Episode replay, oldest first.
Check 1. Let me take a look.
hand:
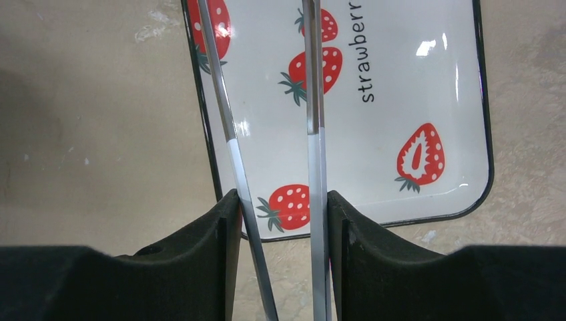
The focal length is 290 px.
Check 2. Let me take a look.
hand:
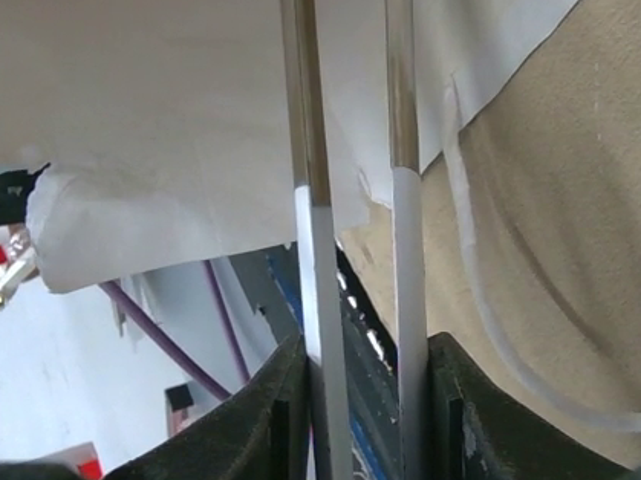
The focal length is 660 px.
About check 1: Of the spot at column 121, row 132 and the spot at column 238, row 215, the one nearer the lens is the spot at column 238, row 215.
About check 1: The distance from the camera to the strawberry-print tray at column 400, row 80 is 27.6 cm.
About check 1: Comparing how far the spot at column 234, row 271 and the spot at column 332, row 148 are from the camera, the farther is the spot at column 332, row 148.
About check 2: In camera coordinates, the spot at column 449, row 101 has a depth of 18.4 cm.
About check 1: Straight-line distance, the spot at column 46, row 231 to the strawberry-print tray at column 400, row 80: 42.2 cm.
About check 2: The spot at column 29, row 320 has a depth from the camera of 293.2 cm.
